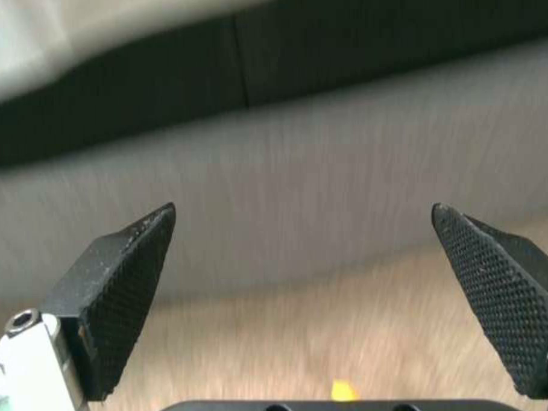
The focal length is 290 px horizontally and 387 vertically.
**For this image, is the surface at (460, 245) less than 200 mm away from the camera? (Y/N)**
Y

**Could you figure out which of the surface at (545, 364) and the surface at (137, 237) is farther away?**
The surface at (137, 237)

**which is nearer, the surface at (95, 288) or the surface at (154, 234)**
The surface at (95, 288)

